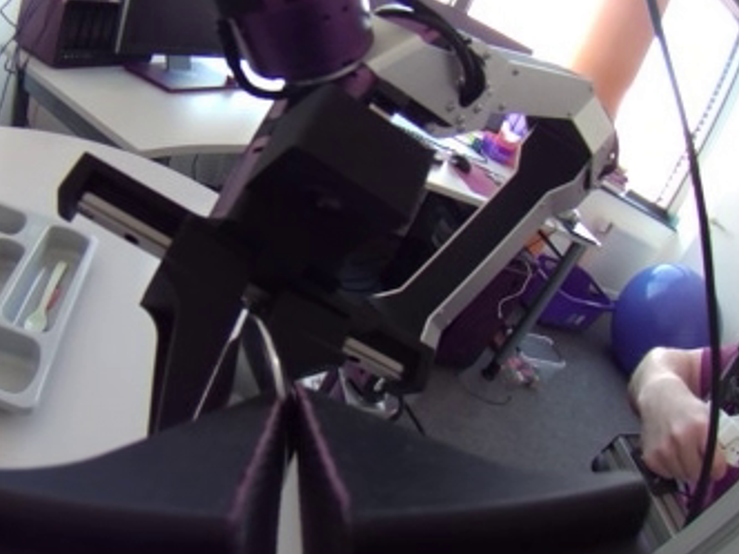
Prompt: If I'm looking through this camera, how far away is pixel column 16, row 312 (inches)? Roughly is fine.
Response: About 17 in.

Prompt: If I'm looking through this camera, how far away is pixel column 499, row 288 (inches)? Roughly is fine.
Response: About 70 in.

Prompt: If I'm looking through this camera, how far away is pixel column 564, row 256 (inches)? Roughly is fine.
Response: About 73 in.

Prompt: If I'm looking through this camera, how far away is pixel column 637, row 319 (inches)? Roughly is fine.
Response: About 101 in.

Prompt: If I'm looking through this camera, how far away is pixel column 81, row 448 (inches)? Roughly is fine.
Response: About 15 in.

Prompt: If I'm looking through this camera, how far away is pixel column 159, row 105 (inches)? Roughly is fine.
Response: About 44 in.

